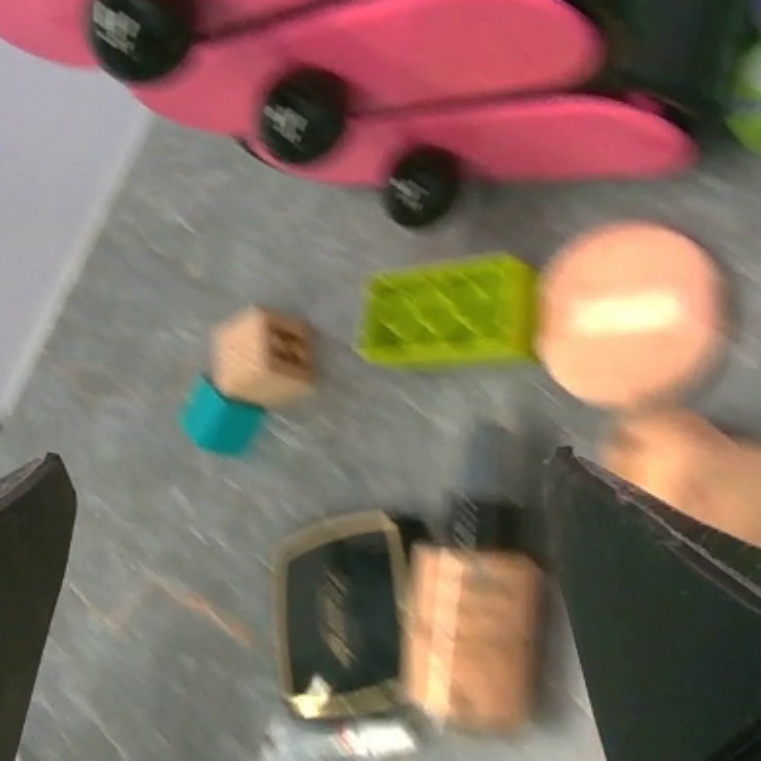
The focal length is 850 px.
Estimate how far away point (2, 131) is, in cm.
56.4
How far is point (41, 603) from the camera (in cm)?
13.3
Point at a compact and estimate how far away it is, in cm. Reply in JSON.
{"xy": [346, 611], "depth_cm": 29.4}
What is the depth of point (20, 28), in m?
0.264
